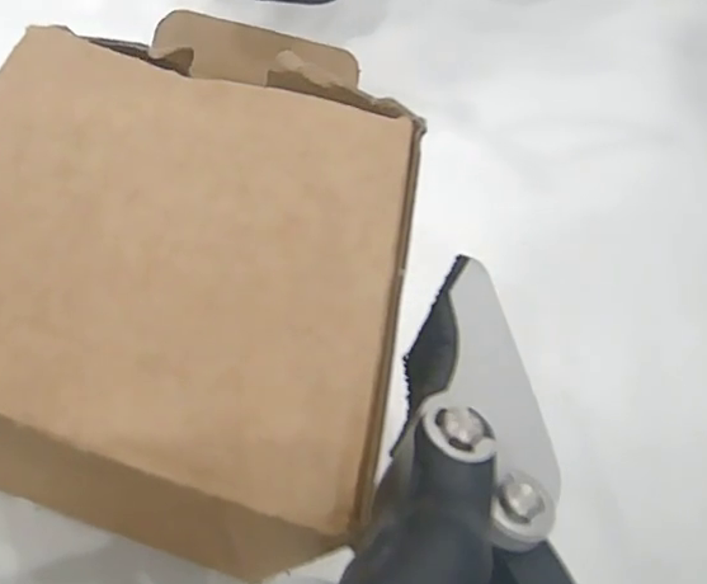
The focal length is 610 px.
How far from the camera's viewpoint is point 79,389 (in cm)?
8.0

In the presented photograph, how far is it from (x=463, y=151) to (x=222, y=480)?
0.187m

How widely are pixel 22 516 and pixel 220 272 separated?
9.6 centimetres

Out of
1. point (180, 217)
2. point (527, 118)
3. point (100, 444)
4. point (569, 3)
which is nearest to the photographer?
point (100, 444)

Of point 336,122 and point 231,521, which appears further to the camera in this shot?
point 336,122

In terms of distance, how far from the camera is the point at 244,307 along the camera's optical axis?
0.307 feet

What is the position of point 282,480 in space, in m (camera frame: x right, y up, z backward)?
(-0.009, -0.025, -0.085)

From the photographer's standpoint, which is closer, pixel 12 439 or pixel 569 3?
pixel 12 439

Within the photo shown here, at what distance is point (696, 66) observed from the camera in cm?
30.5

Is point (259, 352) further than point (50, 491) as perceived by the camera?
No

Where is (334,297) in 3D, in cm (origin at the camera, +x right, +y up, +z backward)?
(-0.3, -0.1, -10.0)

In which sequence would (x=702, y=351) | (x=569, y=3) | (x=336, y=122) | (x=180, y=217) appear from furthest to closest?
(x=569, y=3) → (x=702, y=351) → (x=336, y=122) → (x=180, y=217)

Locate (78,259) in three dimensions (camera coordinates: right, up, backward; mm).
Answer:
(-42, 5, -89)

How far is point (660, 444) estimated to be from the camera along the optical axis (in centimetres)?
20.4

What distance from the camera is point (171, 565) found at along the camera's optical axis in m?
0.147

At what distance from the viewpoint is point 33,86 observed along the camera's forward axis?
106 mm

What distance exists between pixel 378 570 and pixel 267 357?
0.099ft

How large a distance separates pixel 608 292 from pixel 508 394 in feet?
0.441

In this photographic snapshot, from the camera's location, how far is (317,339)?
96 mm

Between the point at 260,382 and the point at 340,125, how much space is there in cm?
5.6

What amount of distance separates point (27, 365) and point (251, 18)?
214 millimetres

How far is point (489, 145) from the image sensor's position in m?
0.248

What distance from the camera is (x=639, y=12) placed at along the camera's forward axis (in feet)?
1.045
